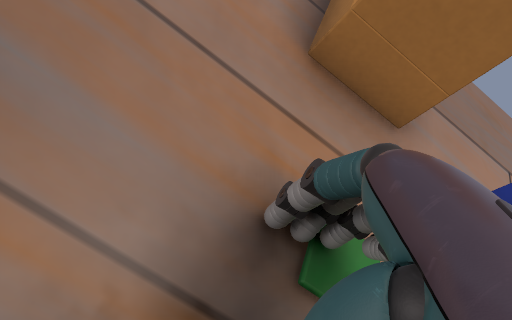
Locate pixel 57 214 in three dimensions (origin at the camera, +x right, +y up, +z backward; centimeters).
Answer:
(-8.0, -2.2, -16.7)

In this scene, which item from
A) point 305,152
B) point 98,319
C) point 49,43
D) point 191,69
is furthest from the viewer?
point 305,152

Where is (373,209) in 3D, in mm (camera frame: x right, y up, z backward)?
(33, -14, -117)

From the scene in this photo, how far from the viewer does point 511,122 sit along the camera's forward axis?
1.604 feet

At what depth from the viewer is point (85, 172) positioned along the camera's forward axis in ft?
0.595

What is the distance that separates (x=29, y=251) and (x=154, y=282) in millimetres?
50

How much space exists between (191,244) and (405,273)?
0.118 meters

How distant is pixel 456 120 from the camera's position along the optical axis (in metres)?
0.410

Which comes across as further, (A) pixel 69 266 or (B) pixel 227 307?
(B) pixel 227 307

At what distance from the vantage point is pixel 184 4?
26.8cm

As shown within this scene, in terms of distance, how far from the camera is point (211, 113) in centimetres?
23.7

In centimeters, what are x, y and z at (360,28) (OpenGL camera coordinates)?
(7.4, 9.3, -29.1)

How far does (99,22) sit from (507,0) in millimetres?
239

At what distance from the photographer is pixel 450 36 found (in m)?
0.275

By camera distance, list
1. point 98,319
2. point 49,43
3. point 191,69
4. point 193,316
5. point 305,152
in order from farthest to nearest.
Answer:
point 305,152, point 191,69, point 49,43, point 193,316, point 98,319

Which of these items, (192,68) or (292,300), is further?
(192,68)

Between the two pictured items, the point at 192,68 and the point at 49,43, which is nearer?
the point at 49,43

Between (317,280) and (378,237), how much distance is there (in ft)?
0.357

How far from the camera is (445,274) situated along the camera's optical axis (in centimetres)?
8.4

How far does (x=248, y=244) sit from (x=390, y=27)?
0.180m

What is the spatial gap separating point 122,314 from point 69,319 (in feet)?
0.064

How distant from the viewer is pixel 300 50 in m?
0.317

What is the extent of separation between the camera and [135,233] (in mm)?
181
